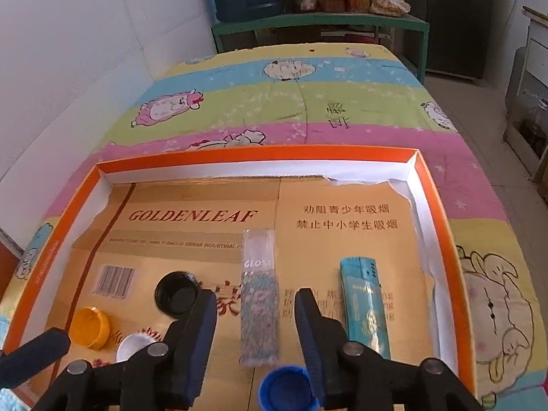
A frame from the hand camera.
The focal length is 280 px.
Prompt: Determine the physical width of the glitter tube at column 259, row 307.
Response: roughly 2.1 cm

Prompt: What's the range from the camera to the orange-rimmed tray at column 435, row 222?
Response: roughly 15.2 cm

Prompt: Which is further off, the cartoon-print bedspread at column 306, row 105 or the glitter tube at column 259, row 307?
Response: the cartoon-print bedspread

